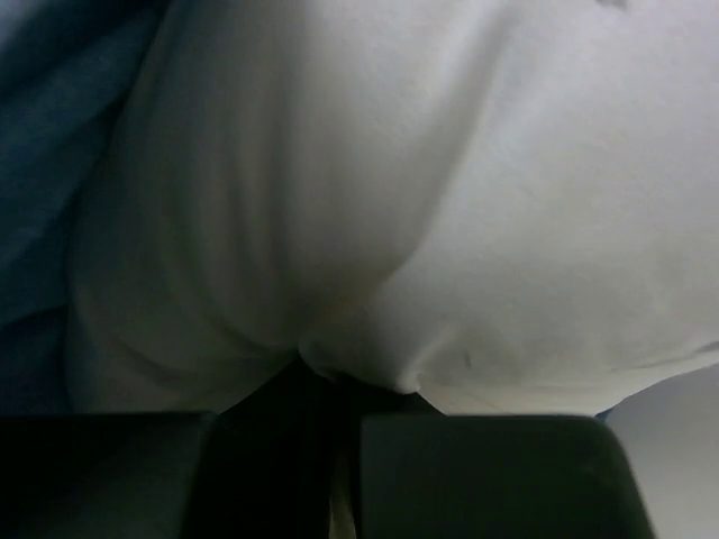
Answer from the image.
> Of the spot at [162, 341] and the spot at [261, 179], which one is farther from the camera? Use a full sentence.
Between the spot at [261, 179] and the spot at [162, 341], the object deeper in the scene is the spot at [162, 341].
